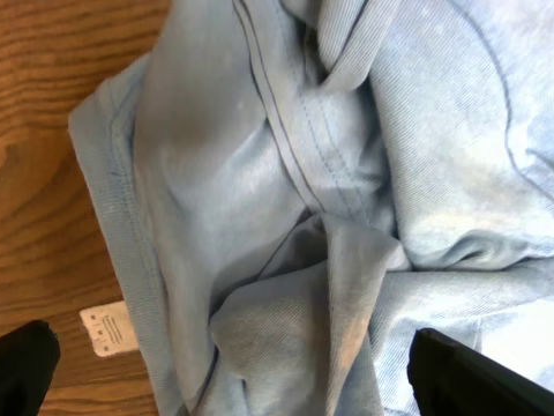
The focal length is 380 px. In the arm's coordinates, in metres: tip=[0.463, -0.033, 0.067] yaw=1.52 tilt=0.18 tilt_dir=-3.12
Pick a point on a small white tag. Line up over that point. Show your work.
Small white tag: pixel (107, 322)
Going straight down, the gripper lands at: (232, 251)
Offset right in the image ~ -0.060 m
Offset up in the image ~ -0.042 m
Image right, in the arm's axes = (cos(yaw), sin(yaw)) = (cos(1.52), sin(1.52)) = (0.051, 0.999)
Image up, in the arm's axes = (-sin(yaw), cos(yaw)) = (-0.999, 0.051)
Move = offset right * image right + offset up * image up = -0.060 * (0.051, 0.999) + (-0.042) * (-0.999, 0.051) = (0.039, -0.062) m
Goal = tip + move = (0.463, -0.033) + (0.039, -0.062) = (0.502, -0.095) m
Length of the move = sqrt(0.039**2 + (-0.062)**2) = 0.073 m
Lined up already (within 0.02 m)? 0.073 >= 0.02, so no
